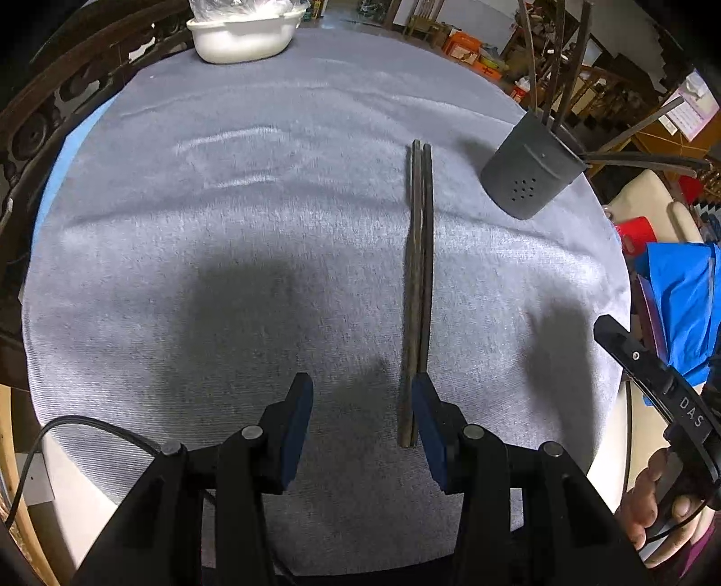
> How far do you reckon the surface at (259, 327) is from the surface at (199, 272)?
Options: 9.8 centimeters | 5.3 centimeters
5.3 centimeters
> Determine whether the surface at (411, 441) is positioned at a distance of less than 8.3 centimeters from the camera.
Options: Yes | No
No
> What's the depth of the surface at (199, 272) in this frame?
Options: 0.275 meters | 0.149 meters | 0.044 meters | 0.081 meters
0.149 meters
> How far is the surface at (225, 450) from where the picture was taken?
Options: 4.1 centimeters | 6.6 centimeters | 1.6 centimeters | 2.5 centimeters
6.6 centimeters
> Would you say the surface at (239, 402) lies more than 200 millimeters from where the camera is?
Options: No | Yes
No
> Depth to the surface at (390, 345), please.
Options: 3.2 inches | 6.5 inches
6.5 inches
